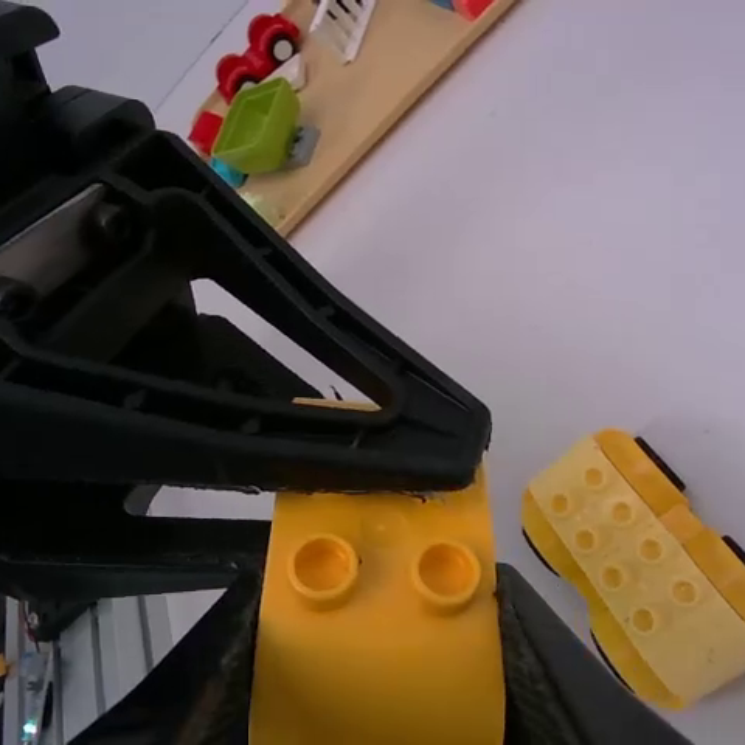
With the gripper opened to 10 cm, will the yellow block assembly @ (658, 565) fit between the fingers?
Yes.
